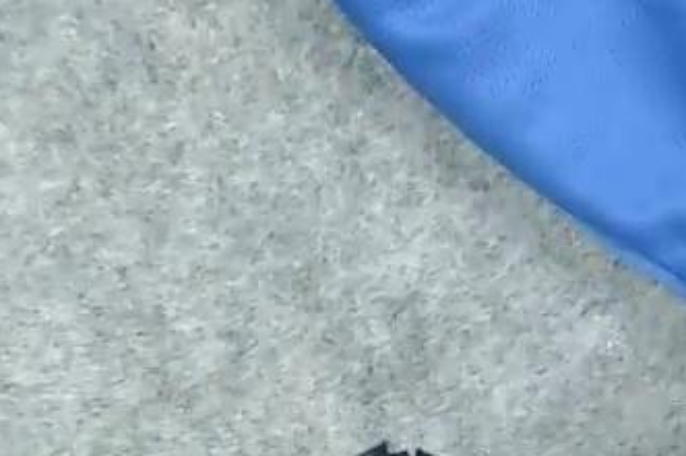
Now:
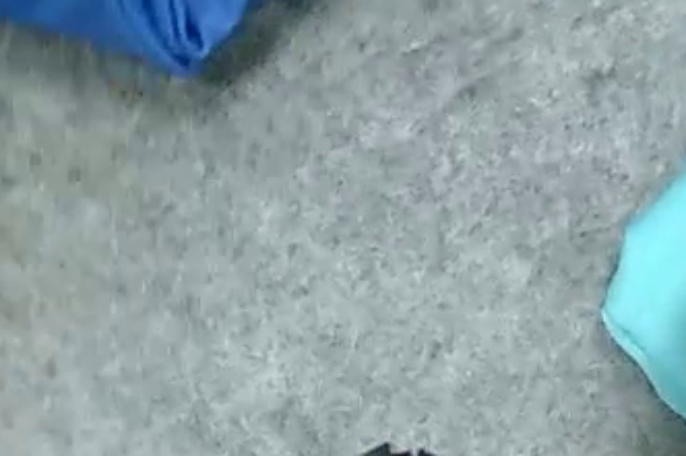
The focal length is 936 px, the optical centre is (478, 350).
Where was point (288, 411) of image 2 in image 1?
[407, 305]
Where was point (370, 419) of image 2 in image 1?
[487, 350]
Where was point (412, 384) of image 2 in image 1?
[546, 332]
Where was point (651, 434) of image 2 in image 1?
out of view
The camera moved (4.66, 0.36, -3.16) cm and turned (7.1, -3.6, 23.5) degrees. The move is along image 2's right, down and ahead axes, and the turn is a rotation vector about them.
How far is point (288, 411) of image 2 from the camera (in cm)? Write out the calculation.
Same point in image 1: (407, 305)
Lens distortion: small
Corrected for the turn = (407, 305) rotated by (-7.1, 3.6, -23.5) degrees = (476, 438)
Shift in x = 476 - 288 = 188 px
Pixels from centre = 476 - 478 = -2 px
Depth = (focal length * move right - pixels from centre * move ahead) / shift = (936 * 4.66 - (-2) * (-3.16)) / 188 = (4361.76 - 6.32) / 188 = 4355.44 / 188 = 23.2 cm
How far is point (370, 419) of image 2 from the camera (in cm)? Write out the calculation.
Same point in image 1: (487, 350)
Lens distortion: small
Corrected for the turn = (487, 350) rotated by (-7.1, 3.6, -23.5) degrees = (568, 448)
Shift in x = 568 - 370 = 198 px
Pixels from centre = 568 - 478 = 90 px
Depth = (focal length * move right - pixels from centre * move ahead) / shift = (936 * 4.66 - 90 * (-3.16)) / 198 = (4361.76 - (-284.4)) / 198 = 4646.16 / 198 = 23.5 cm
